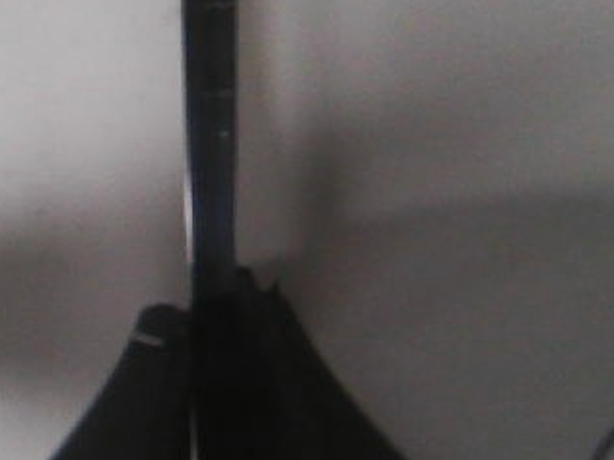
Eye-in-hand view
Input: How far is the surface at column 490, row 391 from me, looking through this camera? Measure in centimeters. A rough figure will do.
Output: 13 centimeters.
Input: What's the camera depth reading for the surface at column 465, row 239? Measure in centimeters. A rough figure will do.
Output: 13 centimeters.
Input: Estimate how far from the lens the surface at column 78, row 136 is. Measure in centimeters. A rough figure will do.
Output: 13 centimeters.
Input: Please tell me the depth of the surface at column 445, row 206 as seen from the camera. Measure in centimeters. A rough figure will do.
Output: 13 centimeters.
Input: Say the depth of the surface at column 82, row 321. Measure in centimeters. A rough figure will do.
Output: 13 centimeters.
Input: Find the distance between the surface at column 28, row 187 and the camera. Measure in centimeters. A rough figure will do.
Output: 13 centimeters.
Input: So how far away from us is the surface at column 552, row 379 in this picture? Measure in centimeters. A rough figure will do.
Output: 13 centimeters.
